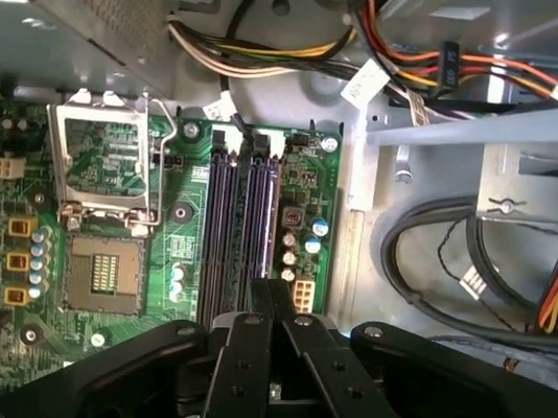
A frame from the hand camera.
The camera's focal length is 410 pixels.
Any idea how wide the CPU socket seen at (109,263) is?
about 4.1 cm
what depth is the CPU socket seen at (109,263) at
about 21.9 cm
